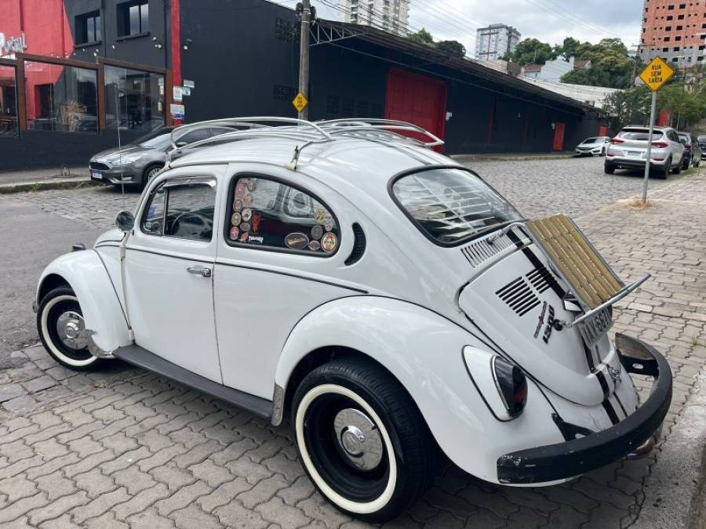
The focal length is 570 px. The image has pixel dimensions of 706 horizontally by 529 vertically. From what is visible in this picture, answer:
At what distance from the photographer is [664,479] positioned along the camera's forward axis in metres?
2.99

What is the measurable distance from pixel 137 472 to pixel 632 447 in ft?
7.93

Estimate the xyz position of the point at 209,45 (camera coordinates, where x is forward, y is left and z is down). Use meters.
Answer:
(19.14, 4.79, -7.32)

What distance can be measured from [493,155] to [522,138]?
7.35 metres

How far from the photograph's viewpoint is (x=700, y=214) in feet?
36.5

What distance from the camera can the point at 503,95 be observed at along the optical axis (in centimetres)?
3556

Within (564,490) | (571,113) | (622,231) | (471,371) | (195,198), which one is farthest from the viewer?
(571,113)

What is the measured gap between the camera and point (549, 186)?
1555cm

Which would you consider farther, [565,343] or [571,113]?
[571,113]

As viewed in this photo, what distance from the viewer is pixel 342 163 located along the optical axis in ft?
9.70

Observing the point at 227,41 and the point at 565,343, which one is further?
the point at 227,41

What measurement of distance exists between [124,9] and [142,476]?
806 inches

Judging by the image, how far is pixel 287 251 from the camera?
296 centimetres

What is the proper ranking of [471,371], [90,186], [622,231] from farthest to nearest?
1. [90,186]
2. [622,231]
3. [471,371]

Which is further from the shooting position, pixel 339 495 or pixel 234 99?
pixel 234 99

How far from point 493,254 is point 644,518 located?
1.42 m

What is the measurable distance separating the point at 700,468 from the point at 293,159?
274 cm

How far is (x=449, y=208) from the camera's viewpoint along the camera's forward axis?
300 centimetres

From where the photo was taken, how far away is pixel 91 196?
12477 millimetres

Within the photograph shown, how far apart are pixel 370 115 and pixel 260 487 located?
2412 centimetres

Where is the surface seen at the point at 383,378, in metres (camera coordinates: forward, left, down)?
(2.51, -0.14, 0.50)

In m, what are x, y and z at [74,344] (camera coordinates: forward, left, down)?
(4.12, 2.01, 0.58)

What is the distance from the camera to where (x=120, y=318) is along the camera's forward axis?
3.79 metres
